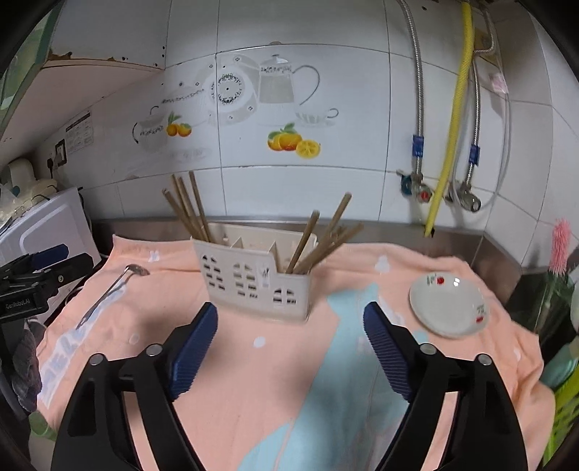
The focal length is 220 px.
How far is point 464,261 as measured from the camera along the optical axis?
0.410 m

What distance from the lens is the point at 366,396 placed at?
0.790 feet

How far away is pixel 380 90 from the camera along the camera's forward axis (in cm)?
31.1

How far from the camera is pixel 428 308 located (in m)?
0.364

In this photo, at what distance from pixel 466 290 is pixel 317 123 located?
45.9 centimetres

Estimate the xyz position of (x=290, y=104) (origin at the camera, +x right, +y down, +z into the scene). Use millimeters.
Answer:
(2, -259, 348)

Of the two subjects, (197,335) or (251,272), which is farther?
(251,272)

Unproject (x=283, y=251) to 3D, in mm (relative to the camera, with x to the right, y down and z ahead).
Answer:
(-9, 8, 364)

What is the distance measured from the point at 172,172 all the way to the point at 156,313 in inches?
12.01

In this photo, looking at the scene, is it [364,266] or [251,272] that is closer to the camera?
[251,272]

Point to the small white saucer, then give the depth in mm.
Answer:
(449, 304), 361 mm

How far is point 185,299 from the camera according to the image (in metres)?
0.408

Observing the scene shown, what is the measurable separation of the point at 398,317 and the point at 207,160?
19.22 inches

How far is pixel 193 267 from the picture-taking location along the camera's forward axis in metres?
0.476

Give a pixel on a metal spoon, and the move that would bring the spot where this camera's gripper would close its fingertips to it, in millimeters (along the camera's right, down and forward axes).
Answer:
[112,286], offset (-410, 54, 260)

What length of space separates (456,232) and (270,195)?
43.6cm

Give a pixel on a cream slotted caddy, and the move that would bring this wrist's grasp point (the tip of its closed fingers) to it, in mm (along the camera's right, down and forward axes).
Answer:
(253,279), offset (-55, 12, 201)

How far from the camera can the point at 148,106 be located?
34.9 cm

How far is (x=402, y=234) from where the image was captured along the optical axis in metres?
0.432

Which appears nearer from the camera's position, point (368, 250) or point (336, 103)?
point (336, 103)
